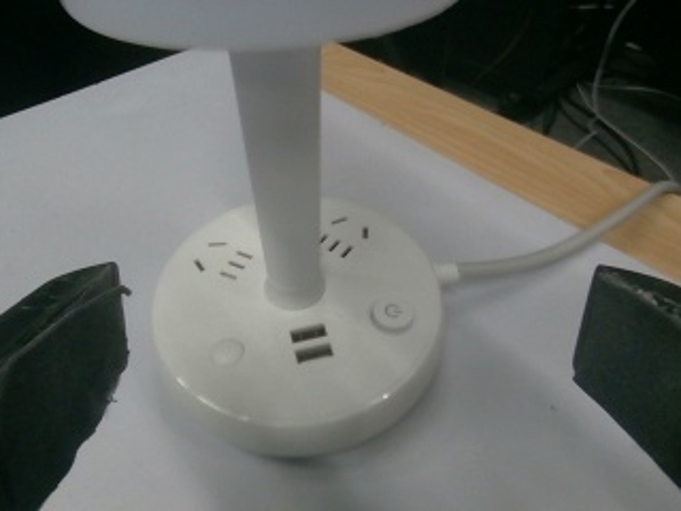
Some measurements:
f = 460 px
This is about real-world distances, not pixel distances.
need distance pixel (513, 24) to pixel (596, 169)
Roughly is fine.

118 cm

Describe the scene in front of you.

A white lamp-like device with a round base and an upright post stands on a white surface, between the two dark jaws of your gripper. Its base has power sockets, USB ports and buttons, and a pale cable runs off to the right. Behind it are a strip of light wood and a dark area with some loose cables.

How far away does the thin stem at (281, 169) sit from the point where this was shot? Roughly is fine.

13 cm

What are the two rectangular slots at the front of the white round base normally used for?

They are USB ports, normally used for charging or powering devices such as phones.

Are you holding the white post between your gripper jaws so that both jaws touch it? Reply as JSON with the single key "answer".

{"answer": "no"}

